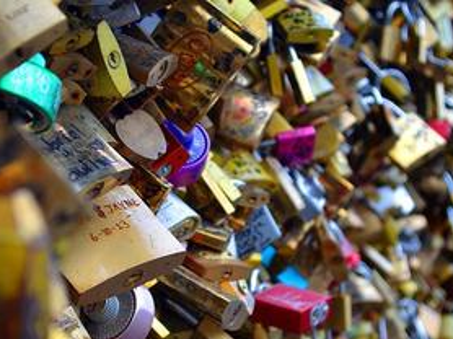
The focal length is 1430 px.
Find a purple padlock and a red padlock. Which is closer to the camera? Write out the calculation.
Purple padlock: at (194, 150), depth ≈ 63.8 cm
Red padlock: at (290, 308), depth ≈ 71.1 cm
Comparison: 63.8 < 71.1
Closer to the camera: purple padlock
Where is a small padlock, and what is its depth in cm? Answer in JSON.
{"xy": [83, 152], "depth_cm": 55.5}
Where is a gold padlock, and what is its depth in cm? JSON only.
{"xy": [113, 246], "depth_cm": 55.8}
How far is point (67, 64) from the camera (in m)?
0.57
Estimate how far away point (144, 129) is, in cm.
61.2
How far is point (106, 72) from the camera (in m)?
0.57
